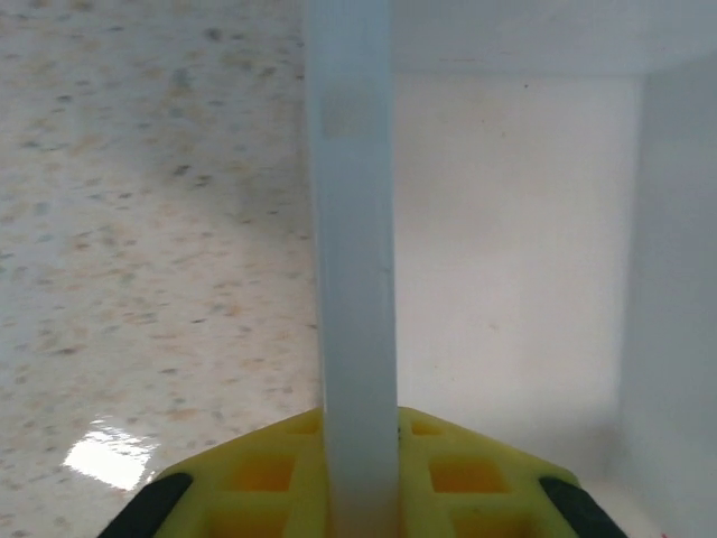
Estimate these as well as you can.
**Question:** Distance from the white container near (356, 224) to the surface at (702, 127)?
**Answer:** Approximately 12.6 centimetres

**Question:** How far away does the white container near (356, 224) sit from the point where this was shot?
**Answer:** Approximately 5.9 centimetres

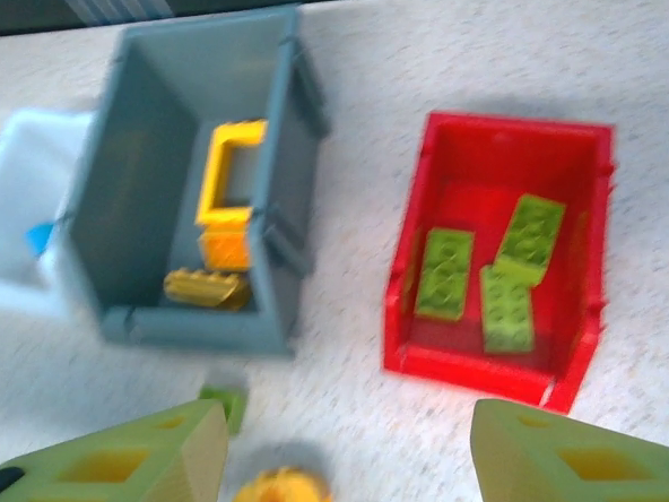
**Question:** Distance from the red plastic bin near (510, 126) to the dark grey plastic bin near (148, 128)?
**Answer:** Approximately 29.0 centimetres

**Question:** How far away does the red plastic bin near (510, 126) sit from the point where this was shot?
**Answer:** Approximately 29.3 centimetres

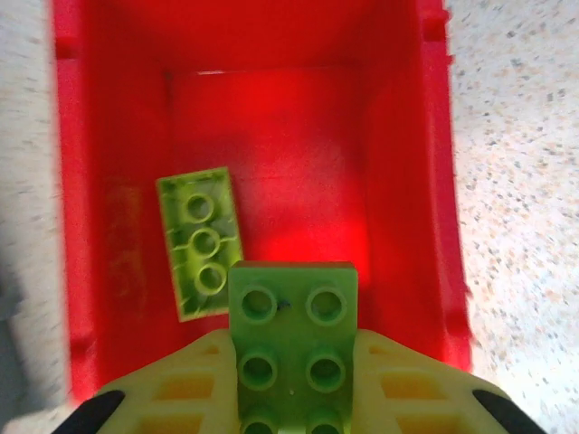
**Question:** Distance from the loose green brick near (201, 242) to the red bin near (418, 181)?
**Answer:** Approximately 9.6 centimetres

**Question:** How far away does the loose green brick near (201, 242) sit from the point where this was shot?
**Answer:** Approximately 16.0 centimetres

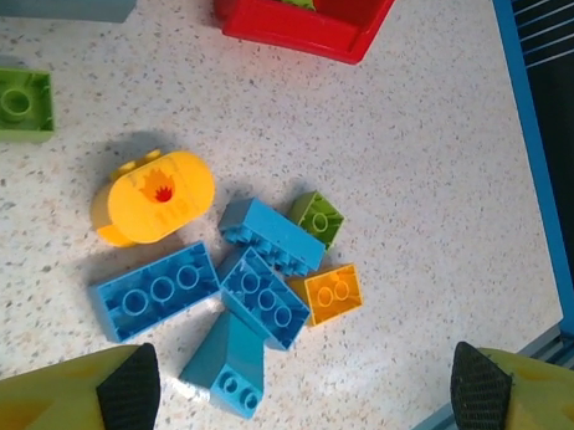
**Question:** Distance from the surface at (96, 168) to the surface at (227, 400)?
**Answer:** Approximately 14.5 centimetres

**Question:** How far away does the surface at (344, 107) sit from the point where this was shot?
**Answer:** Approximately 39.7 centimetres

